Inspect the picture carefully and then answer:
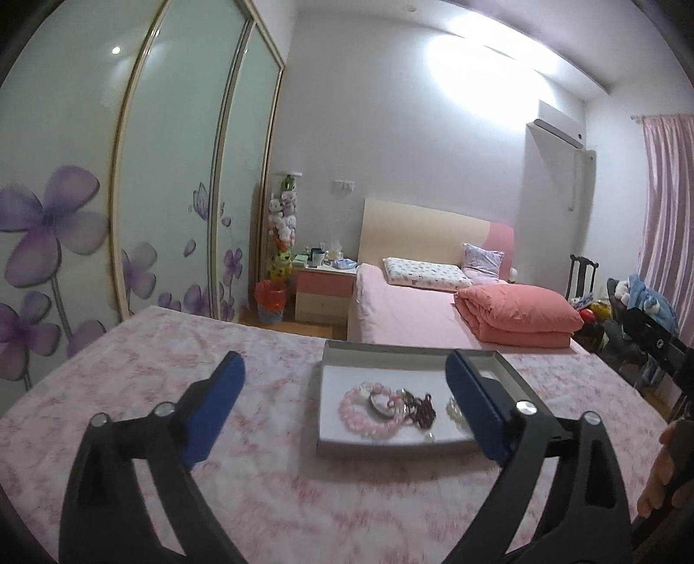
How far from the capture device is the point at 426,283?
1859 mm

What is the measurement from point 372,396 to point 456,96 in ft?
8.693

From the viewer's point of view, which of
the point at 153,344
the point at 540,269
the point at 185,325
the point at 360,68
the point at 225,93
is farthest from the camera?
the point at 540,269

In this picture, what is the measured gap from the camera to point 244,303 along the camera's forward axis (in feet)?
6.922

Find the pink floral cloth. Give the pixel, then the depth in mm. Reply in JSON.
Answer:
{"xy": [152, 368], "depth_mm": 308}

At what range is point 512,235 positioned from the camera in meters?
2.175

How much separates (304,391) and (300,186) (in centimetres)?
209.4

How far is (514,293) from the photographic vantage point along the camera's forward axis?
123.6cm

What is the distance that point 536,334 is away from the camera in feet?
3.694

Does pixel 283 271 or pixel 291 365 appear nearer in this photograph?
pixel 291 365

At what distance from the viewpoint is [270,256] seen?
2159mm

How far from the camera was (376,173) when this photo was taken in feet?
6.993

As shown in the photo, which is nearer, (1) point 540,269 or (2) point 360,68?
(2) point 360,68

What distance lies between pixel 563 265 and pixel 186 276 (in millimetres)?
3497

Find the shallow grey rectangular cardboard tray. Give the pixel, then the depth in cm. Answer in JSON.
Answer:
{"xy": [405, 352], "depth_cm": 43.4}

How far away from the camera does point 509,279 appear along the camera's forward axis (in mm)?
2227

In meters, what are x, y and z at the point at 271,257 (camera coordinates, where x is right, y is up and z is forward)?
(-0.624, 0.216, 2.163)

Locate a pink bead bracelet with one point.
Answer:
(360, 412)

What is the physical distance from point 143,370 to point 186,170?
110.4cm

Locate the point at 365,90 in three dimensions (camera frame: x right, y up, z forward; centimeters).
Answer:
(17.1, 170.9, 191.1)
